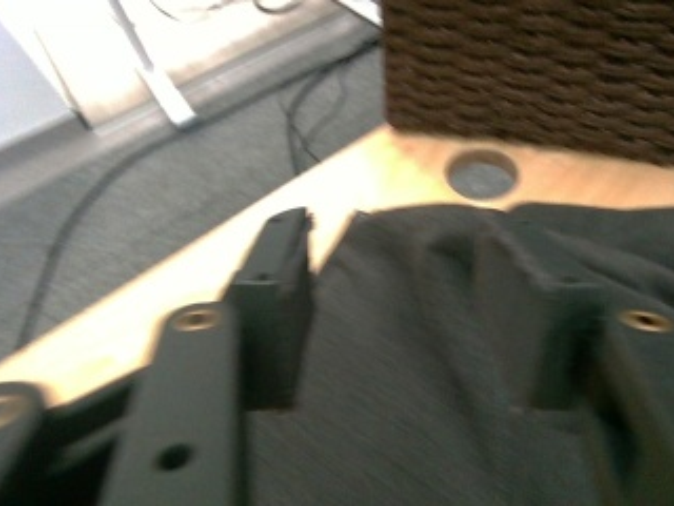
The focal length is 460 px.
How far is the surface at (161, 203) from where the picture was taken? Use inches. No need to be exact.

Roughly 49 inches from the viewpoint.

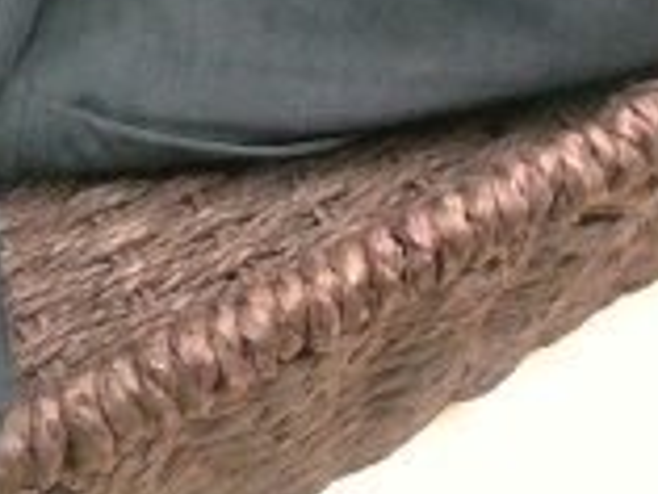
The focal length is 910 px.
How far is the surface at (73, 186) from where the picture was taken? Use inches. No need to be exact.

Roughly 9 inches from the viewpoint.

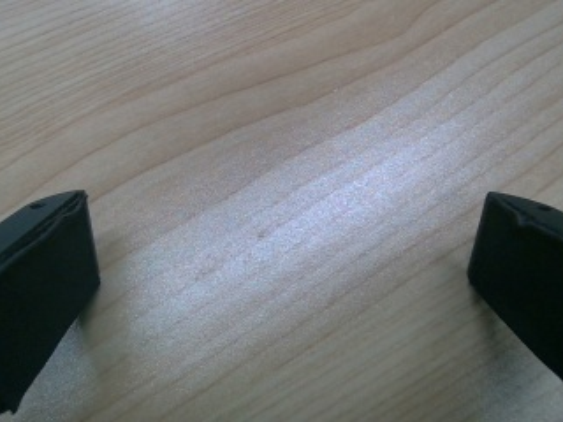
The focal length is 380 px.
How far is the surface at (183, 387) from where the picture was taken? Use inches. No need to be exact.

Roughly 3 inches from the viewpoint.

